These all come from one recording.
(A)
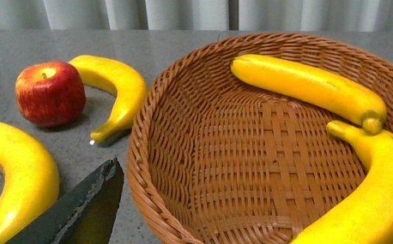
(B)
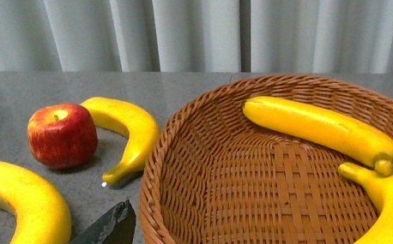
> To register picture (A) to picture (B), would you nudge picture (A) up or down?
down
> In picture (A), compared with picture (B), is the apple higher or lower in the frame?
higher
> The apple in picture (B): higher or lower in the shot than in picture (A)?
lower
